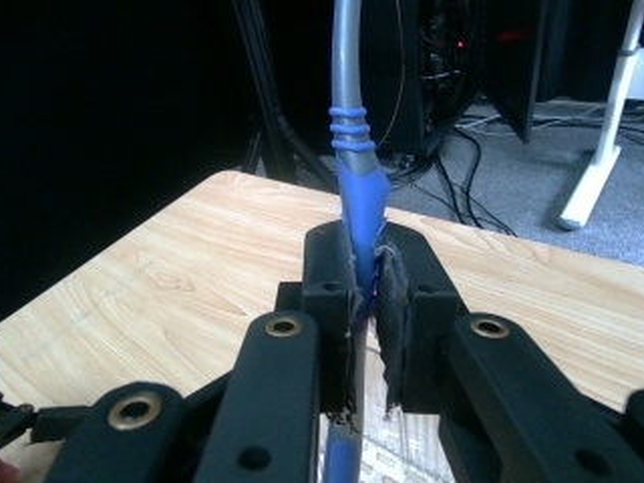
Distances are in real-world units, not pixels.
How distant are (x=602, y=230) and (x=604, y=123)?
360 mm

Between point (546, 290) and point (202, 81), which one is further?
point (202, 81)

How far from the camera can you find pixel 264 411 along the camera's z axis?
5.4 centimetres

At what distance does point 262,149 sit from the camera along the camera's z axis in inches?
61.78

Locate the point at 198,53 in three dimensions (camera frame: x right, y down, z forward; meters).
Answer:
(-0.360, -0.547, 1.261)

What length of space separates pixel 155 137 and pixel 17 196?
38.4cm

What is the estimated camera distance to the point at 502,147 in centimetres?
174.4

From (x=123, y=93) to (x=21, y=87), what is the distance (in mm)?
240

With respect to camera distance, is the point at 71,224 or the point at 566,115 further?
the point at 566,115

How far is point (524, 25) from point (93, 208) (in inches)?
53.05

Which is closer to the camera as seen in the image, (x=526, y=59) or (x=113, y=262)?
(x=113, y=262)

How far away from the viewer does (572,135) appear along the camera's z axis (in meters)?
1.73

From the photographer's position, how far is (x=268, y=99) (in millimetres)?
1443

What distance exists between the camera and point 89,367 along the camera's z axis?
0.38 m

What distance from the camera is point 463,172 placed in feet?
5.43

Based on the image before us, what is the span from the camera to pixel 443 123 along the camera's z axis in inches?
66.73

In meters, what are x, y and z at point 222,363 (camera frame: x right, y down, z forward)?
(-0.081, 0.099, 0.356)

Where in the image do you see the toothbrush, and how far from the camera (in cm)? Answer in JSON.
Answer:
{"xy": [355, 172], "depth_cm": 9.6}
